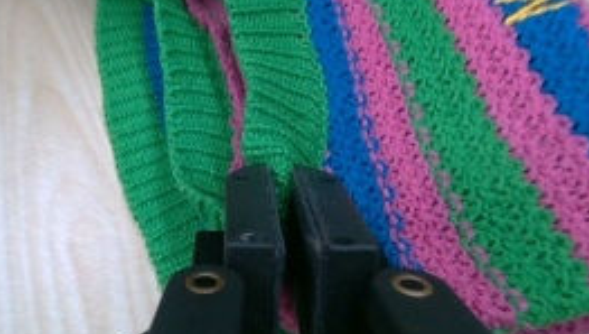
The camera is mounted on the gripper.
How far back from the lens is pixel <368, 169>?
Approx. 0.106 m.

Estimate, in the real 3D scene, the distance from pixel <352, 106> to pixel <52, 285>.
Approx. 0.094 m.

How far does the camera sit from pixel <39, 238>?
Approx. 0.134 m.

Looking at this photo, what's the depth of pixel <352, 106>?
Approx. 0.115 m.

